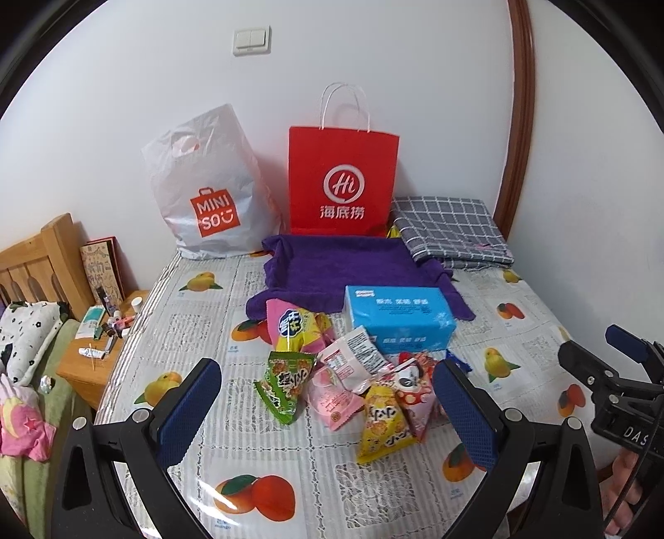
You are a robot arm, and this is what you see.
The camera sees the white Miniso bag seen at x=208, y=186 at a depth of 41.9 centimetres.
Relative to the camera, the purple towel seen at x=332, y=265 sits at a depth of 52.0 centimetres.
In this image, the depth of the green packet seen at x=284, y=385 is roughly 25.1 centimetres.
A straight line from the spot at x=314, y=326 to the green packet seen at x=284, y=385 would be 8.8 centimetres long.
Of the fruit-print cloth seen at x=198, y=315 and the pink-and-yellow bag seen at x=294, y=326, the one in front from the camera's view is the pink-and-yellow bag.
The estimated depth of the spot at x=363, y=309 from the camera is 33.9 centimetres.
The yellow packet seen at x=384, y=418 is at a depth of 22.1 centimetres.
